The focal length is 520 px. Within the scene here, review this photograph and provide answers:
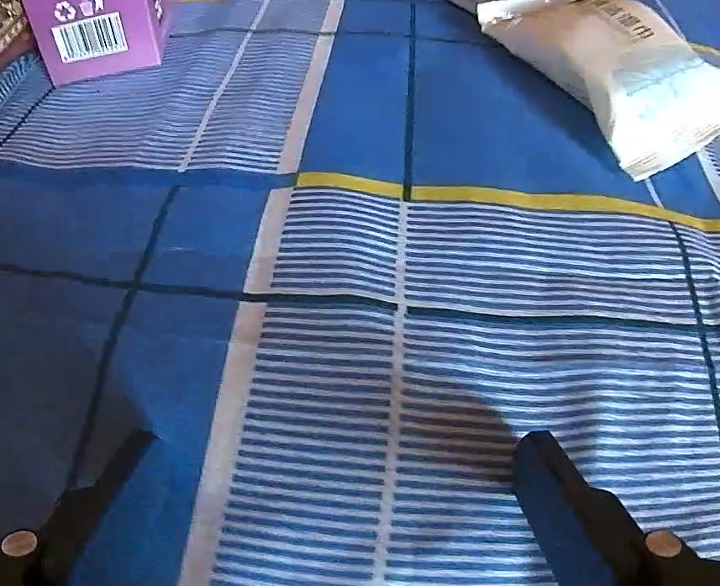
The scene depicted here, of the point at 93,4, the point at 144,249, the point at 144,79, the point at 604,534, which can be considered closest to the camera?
the point at 604,534

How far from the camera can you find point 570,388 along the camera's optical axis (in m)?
0.13

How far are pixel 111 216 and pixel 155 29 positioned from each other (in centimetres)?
10.4

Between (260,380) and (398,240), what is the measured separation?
0.06 meters

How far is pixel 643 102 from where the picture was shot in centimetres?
16.5

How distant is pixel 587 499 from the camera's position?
3.15 inches

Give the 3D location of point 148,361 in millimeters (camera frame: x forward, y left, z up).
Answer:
(129, 56, -18)

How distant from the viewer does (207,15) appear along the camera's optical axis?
243 millimetres

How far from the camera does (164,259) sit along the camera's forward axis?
14.8 cm

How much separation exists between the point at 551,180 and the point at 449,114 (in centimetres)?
4.9

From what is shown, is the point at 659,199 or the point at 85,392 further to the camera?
the point at 659,199

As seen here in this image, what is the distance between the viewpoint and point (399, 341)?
134mm

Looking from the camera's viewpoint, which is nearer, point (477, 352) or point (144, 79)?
point (477, 352)

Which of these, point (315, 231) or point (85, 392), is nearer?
point (85, 392)

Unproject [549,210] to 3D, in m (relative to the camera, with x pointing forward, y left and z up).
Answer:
(0.162, -0.063, 0.027)

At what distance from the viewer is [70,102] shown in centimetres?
19.9

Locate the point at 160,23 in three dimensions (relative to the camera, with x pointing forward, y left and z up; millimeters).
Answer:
(209, 94, 129)

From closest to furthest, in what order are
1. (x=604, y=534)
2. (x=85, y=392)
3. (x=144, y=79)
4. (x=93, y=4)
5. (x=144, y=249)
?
(x=604, y=534)
(x=85, y=392)
(x=144, y=249)
(x=93, y=4)
(x=144, y=79)

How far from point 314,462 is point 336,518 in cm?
1.4

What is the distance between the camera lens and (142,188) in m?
0.17

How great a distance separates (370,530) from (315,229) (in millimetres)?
89

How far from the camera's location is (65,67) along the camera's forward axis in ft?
0.66
